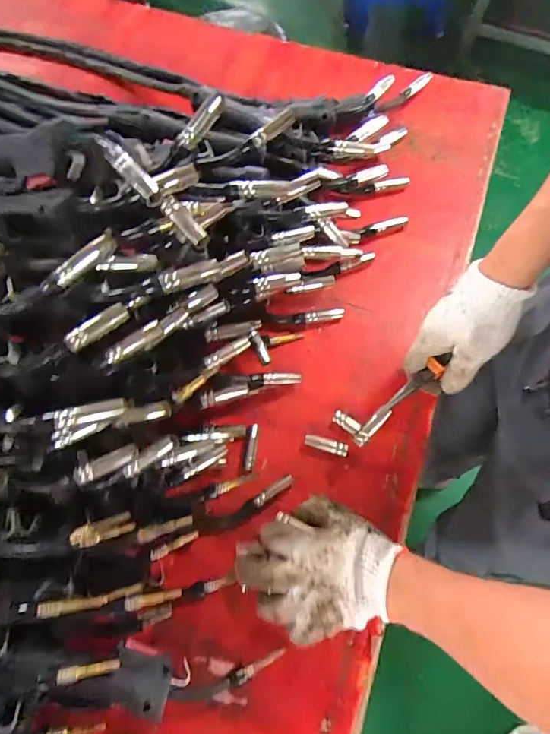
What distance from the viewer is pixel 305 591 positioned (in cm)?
43.7

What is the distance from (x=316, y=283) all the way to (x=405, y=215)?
0.199 m

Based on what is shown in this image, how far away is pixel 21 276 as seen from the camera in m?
0.407

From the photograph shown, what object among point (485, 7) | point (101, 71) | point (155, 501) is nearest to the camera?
point (155, 501)

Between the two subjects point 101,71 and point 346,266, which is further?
point 101,71

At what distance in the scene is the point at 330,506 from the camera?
48.4 centimetres

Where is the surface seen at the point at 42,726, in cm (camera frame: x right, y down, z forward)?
(-20.9, 32.3, 40.4)

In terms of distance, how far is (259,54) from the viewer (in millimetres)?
727

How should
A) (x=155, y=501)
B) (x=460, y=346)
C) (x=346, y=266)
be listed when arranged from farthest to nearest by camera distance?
(x=346, y=266)
(x=155, y=501)
(x=460, y=346)

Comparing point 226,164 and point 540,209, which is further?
point 226,164

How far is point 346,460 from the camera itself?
1.766ft

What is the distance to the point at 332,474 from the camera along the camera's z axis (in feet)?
1.756

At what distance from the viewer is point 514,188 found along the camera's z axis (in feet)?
4.913

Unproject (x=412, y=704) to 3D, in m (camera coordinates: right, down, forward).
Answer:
(0.336, 0.825, 1.066)

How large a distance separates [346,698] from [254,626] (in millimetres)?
118

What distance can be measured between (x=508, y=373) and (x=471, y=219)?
0.775 ft

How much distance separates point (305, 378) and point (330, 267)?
0.517ft

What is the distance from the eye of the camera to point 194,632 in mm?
497

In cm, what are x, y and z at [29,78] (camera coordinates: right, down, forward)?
(-40.1, -47.1, 74.0)

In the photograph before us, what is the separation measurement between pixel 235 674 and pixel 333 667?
0.104 metres

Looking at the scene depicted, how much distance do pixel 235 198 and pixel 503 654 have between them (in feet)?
1.499

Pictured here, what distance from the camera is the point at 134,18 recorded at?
2.498 ft

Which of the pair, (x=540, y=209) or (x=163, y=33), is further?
(x=163, y=33)
